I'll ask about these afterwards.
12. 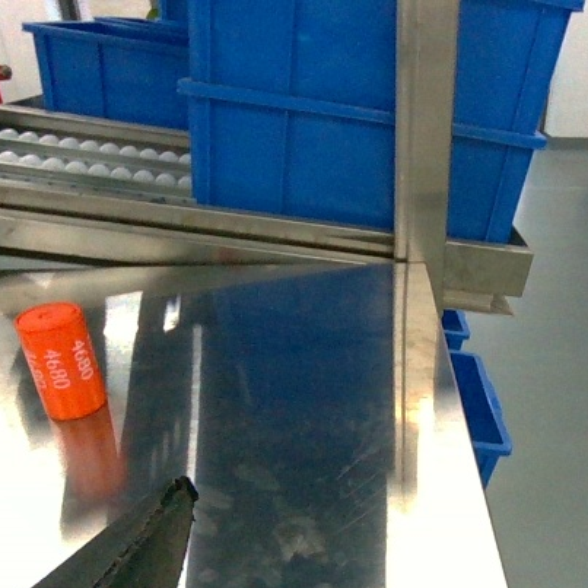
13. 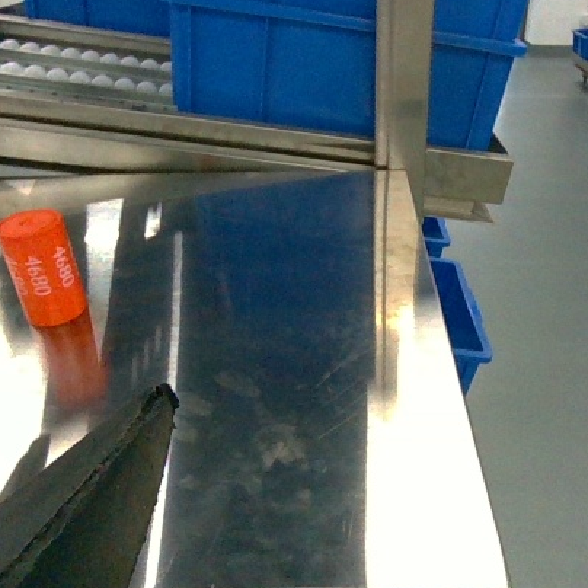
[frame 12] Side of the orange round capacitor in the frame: left.
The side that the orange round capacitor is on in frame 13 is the left.
